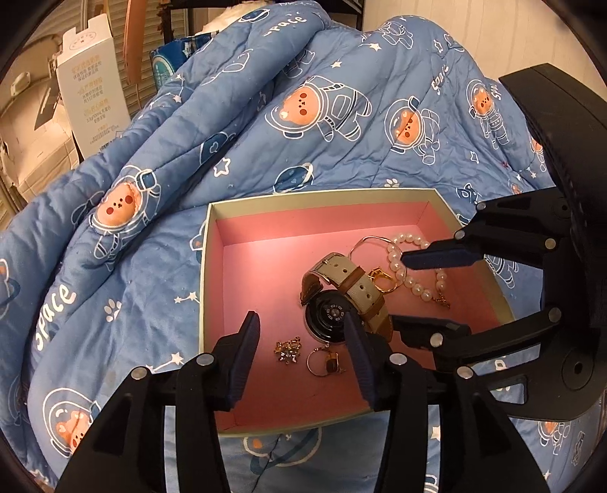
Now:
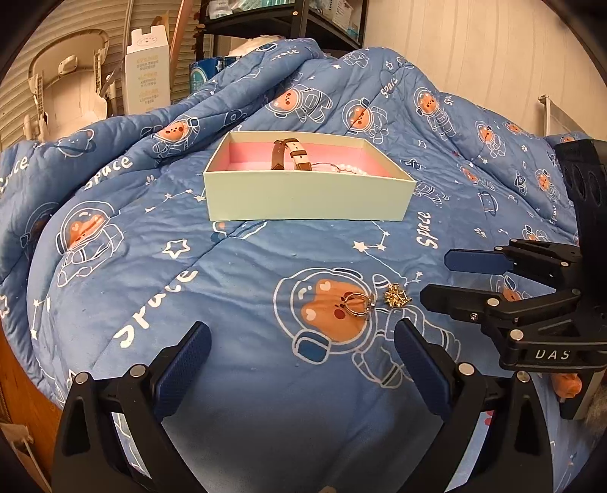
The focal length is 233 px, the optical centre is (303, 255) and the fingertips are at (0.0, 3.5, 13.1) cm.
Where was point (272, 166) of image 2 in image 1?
[305, 291]
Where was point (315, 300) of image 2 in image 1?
out of view
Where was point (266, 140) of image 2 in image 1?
[274, 209]
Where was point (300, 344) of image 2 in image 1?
out of view
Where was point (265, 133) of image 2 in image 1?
[272, 199]
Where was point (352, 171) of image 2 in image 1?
[413, 242]
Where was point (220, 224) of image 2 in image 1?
[255, 442]
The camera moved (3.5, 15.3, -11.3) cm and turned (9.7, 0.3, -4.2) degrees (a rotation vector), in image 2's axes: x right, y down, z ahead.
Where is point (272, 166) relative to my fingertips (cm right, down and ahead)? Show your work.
In image 1: (305, 291)
Lens distortion: small
Without the rotation = (305, 291) rotated by (-9.7, -0.3, 4.2) degrees = (300, 333)
Disparity in y = 333 − 166 = 167 px
Pixels from centre = 333 − 255 = 78 px
Depth = (focal length × move down − pixels from centre × move ahead) / disparity = (233 × 15.3 − 78 × (-11.3)) / 167 = (3564.9 − (-881.4)) / 167 = 4446.3 / 167 = 26.6 cm
Right of the camera ≈ -3.7 cm
Down from the camera ≈ -10.8 cm
From the fingertips = (right, down, depth) − fingertips = (-3.7, -10.8, 26.6) − (0.0, 3.5, 13.1) = (-3.7, -14.3, 13.5) cm
Is that point where the fingertips would close? no
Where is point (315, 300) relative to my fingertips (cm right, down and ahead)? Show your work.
In image 1: out of view, so can't triangulate
Depth ≈ 14.7 cm
Right of the camera = (x − centre x) × depth / focal length = (315 − 303) × 14.7 / 233 = 0.8 cm
Down from the camera = (y − centre y) × depth / focal length = (300 − 255) × 14.7 / 233 = 2.8 cm
From the fingertips = (right, down, depth) − fingertips = (0.8, 2.8, 14.7) − (0.0, 3.5, 13.1) = (0.8, -0.7, 1.6) cm
Is that point where the fingertips would close? no
